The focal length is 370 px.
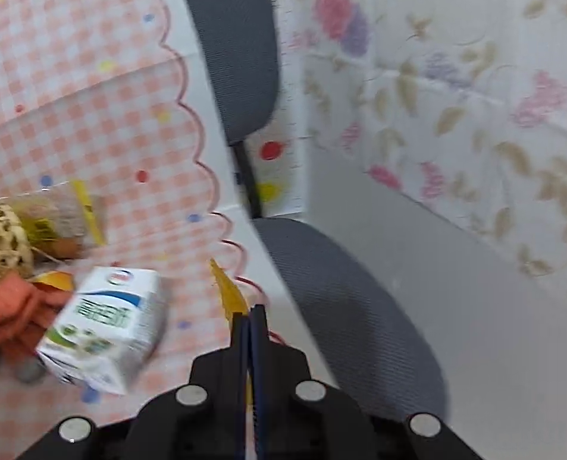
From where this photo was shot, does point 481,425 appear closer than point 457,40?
No

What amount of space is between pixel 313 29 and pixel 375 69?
0.17m

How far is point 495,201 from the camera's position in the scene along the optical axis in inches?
15.62

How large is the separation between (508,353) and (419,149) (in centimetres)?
31.6

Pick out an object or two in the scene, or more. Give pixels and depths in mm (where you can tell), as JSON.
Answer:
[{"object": "floral sheet", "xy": [541, 71]}, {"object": "grey chair seat", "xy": [351, 303], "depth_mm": 289}, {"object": "flat yellow scrap", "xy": [229, 292]}]

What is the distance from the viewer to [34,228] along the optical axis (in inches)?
14.32

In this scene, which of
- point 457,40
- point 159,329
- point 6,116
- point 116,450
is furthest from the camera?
point 457,40

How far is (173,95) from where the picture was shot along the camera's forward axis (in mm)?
372

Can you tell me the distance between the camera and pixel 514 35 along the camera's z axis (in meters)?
0.29

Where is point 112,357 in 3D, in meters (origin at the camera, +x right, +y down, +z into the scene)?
(-0.113, 0.086, 0.216)

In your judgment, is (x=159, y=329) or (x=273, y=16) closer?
(x=159, y=329)

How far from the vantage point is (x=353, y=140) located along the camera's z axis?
24.60 inches

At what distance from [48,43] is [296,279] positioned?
37.3 cm

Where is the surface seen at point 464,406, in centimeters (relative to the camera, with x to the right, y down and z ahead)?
(32.6, 30.3, 53.1)

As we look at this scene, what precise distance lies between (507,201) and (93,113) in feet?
1.60

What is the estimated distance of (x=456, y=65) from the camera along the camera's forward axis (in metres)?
0.38

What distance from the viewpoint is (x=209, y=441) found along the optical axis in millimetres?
66

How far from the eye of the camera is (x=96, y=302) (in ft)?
0.86
